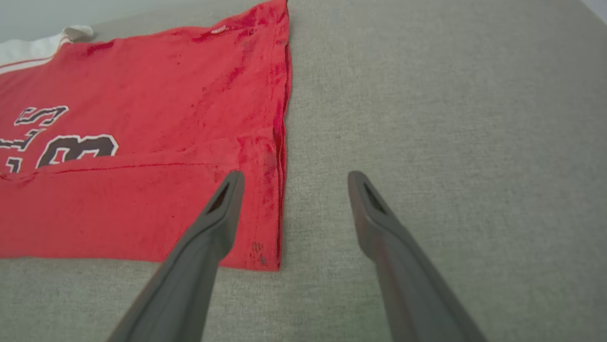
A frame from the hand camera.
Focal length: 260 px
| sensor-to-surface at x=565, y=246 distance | 14.9 centimeters |
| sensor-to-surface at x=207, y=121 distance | 21.0 centimeters |
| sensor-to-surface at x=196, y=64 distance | 25.0 centimeters |
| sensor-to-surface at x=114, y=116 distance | 23.0 centimeters |
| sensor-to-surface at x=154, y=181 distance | 18.8 centimeters |
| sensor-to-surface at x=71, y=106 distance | 24.7 centimeters |
